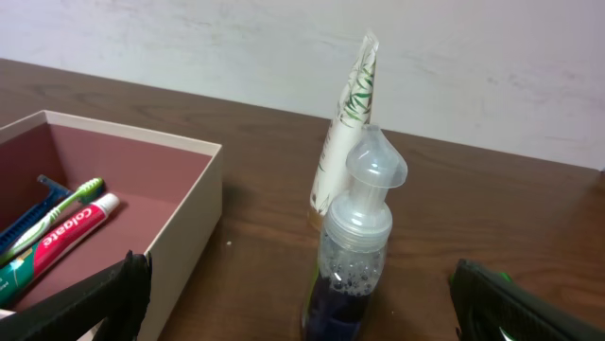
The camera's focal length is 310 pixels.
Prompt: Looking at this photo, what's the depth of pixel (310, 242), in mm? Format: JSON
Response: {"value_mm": 332}

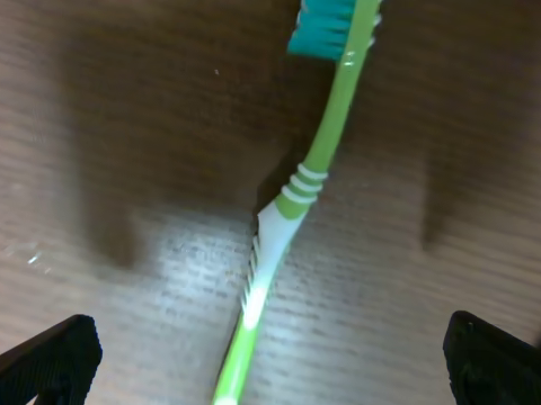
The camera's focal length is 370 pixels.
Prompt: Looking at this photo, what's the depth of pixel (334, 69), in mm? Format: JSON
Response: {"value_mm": 94}

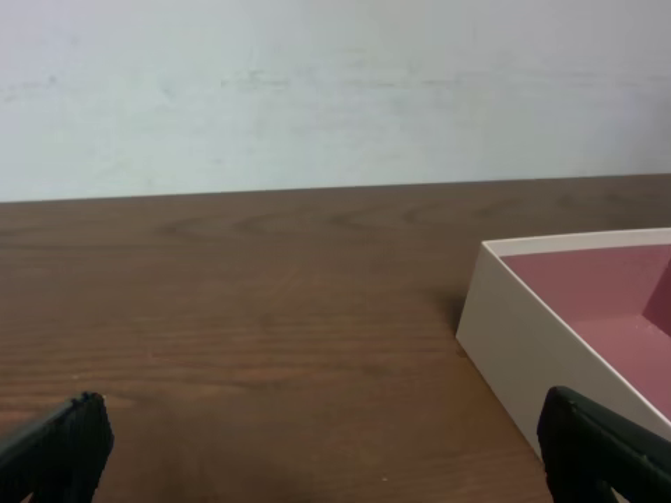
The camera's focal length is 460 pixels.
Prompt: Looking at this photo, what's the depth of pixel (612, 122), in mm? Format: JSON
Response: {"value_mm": 667}

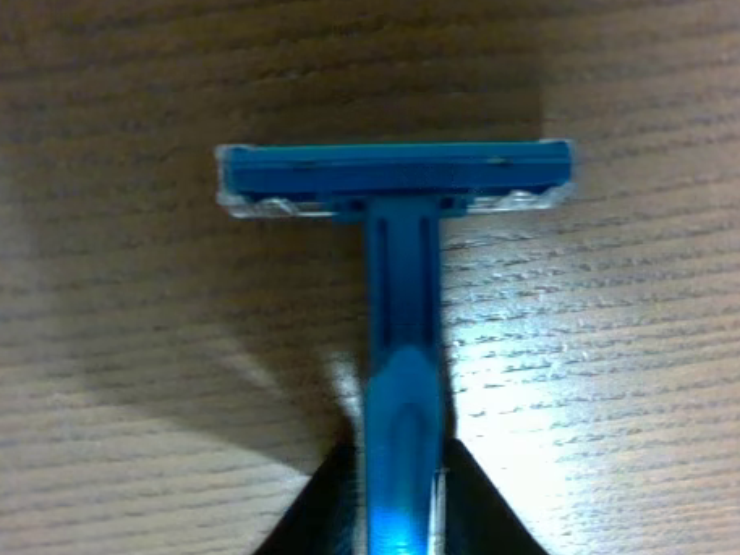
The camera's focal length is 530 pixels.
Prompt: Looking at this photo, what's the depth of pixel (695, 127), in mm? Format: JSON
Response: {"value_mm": 71}

